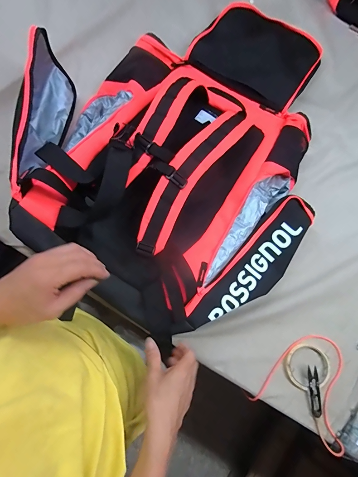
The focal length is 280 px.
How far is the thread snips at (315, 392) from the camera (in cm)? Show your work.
Edge pixels: (314, 367), (318, 418)
True size ~ 10.5 cm
Size in pixels = sqrt((318 - 314)**2 + (418 - 367)**2) = 51 px
Distance from the camera = focal length * true size / size in pixels = 280 * 10.5 / 51 = 57.6 cm
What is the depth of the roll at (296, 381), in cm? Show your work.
Edge pixels: (306, 343), (306, 391)
True size ~ 10.1 cm
Size in pixels = 391 - 343 = 48 px
Distance from the camera = focal length * true size / size in pixels = 280 * 10.1 / 48 = 58.9 cm
